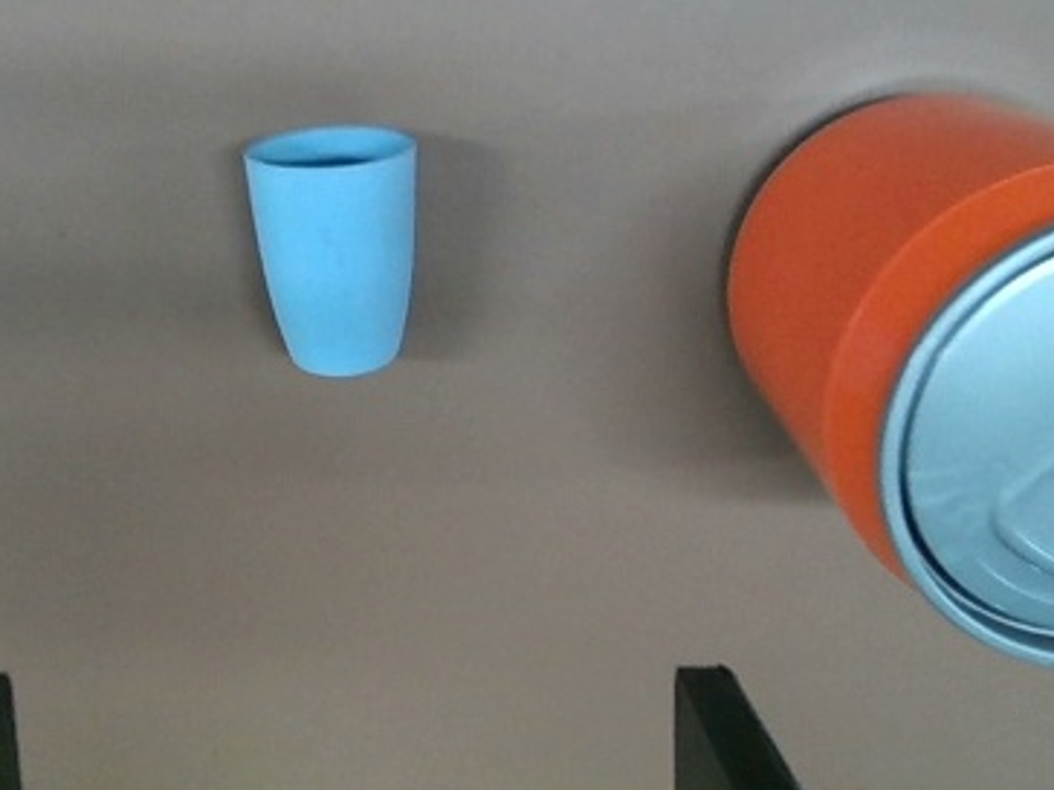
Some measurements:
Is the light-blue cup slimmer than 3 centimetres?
no
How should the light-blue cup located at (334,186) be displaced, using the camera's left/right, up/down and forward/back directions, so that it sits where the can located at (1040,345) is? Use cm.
right 23.4 centimetres, then down 6.2 centimetres, then back 13.9 centimetres
